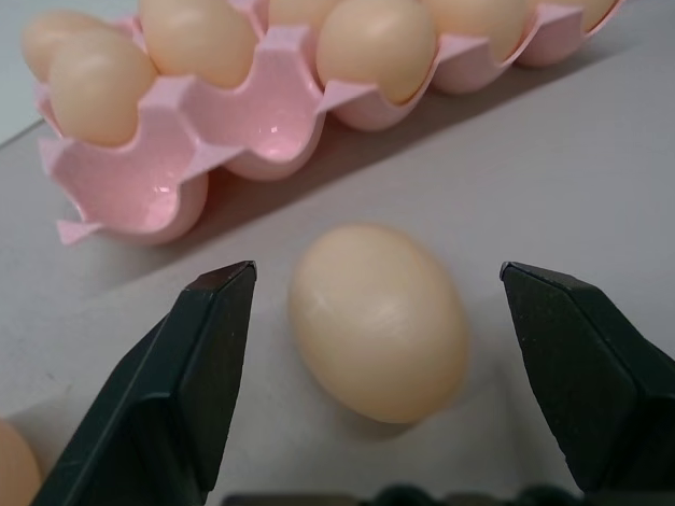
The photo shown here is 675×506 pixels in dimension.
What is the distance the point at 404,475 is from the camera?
0.095 meters

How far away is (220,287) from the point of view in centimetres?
8.3

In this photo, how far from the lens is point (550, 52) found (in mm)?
170

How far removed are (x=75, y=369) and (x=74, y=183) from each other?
0.061 metres

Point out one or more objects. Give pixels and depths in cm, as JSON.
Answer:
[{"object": "egg", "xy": [379, 323], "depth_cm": 8.4}]

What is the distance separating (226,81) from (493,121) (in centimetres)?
10.3

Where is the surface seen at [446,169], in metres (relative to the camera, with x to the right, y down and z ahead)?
(0.039, -0.030, 0.153)

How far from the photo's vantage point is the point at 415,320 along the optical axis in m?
0.085

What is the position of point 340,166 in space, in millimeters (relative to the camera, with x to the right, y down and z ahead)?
(1, -33, 163)

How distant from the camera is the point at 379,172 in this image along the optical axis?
0.158 metres

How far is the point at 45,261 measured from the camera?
151 mm

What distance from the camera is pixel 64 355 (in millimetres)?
125

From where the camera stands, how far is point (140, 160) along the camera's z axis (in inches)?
5.85

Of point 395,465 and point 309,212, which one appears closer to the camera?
point 395,465

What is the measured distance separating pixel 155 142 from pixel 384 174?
8.2cm

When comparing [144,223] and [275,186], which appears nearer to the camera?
[144,223]

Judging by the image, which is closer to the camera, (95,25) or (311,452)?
(311,452)

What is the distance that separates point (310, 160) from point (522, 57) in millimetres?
100
